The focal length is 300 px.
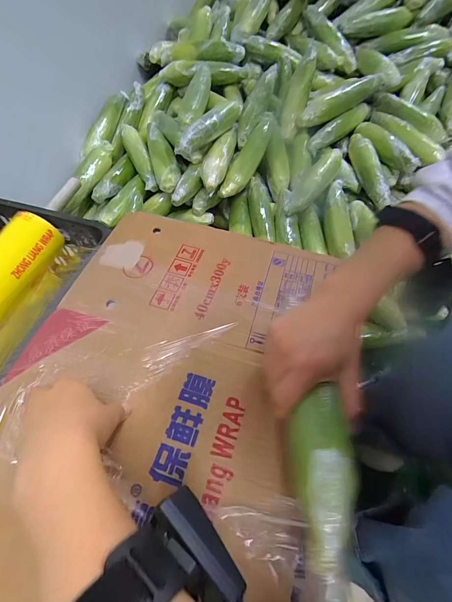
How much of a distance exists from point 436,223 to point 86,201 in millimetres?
825

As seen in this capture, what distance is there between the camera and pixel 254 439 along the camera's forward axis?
31.8 cm

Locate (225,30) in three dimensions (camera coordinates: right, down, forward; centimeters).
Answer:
(-0.2, -80.4, 90.5)

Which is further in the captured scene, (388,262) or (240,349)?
(240,349)

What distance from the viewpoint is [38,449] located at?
210mm

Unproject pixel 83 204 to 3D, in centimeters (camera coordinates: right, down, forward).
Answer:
(-39.3, -26.8, 84.0)

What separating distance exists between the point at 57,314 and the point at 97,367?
4.04 inches

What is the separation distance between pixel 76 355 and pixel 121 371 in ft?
0.206

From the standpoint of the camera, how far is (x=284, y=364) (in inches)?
11.28

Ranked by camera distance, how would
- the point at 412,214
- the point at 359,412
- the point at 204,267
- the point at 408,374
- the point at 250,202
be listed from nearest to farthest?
the point at 359,412, the point at 412,214, the point at 408,374, the point at 204,267, the point at 250,202

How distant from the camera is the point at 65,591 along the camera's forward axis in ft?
0.468

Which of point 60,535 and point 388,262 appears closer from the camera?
point 60,535

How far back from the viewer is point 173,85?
2.950ft

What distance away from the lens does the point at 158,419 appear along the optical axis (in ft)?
1.089

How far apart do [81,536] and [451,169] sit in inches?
17.08

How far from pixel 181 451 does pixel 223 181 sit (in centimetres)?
62.7

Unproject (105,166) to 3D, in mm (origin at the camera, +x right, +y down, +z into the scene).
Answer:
(-328, -367, 831)

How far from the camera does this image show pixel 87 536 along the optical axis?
160 mm

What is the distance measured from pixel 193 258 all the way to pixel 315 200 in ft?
1.342

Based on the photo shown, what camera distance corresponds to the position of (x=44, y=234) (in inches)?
20.99

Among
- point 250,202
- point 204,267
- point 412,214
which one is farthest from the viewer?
point 250,202

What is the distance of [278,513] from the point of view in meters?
0.279

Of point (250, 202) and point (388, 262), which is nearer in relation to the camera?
point (388, 262)
